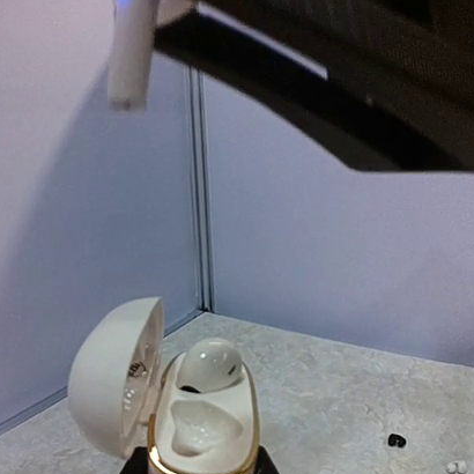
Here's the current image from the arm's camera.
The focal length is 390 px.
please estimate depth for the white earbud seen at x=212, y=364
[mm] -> 93 millimeters
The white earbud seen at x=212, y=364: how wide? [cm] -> 1.5 centimeters
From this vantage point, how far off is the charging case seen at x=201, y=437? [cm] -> 7.3 centimeters
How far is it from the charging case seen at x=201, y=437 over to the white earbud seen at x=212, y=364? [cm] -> 2.3 centimeters
